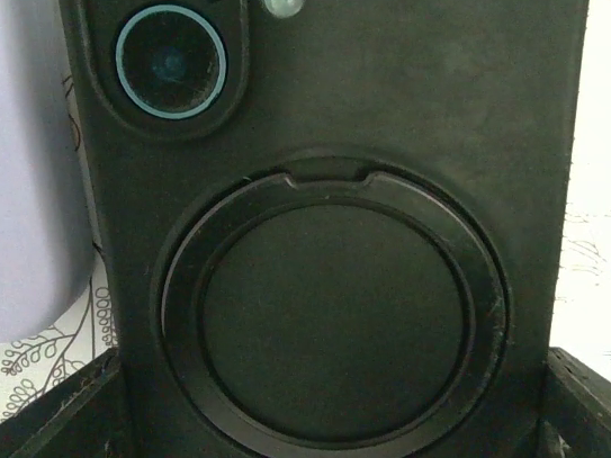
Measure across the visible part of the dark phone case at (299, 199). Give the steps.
Physical size ≈ 7.3 cm
Opposite edges: (96, 199), (564, 199)
Apparent size = 564 − 96 = 468 px
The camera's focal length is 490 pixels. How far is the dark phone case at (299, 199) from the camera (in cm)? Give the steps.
Depth = focal length × physical size ÷ apparent size = 490 × 7.3 ÷ 468 = 7.6 cm
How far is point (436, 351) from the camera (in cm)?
8.0
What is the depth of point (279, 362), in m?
0.081
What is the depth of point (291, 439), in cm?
8.5
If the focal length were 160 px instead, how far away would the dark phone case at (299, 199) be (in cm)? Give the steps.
Depth = focal length × physical size ÷ apparent size = 160 × 7.3 ÷ 468 = 2.5 cm
